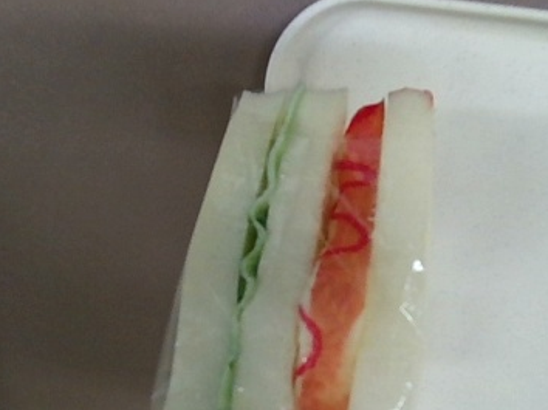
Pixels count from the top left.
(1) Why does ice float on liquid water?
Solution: Ice floats because water expands as it freezes, making it less dense than the liquid.
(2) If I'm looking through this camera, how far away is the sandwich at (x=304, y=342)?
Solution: ~110 mm.
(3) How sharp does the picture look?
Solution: Somewhat soft and grainy.
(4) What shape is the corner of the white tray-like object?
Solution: The corner is smoothly rounded.
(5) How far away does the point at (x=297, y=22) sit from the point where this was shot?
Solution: ~215 mm.
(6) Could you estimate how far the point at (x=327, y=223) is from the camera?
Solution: ~122 mm.
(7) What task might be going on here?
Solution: It may be picking up or placing a wrapped sandwich on a white tray, though the photo alone doesn't make it certain.
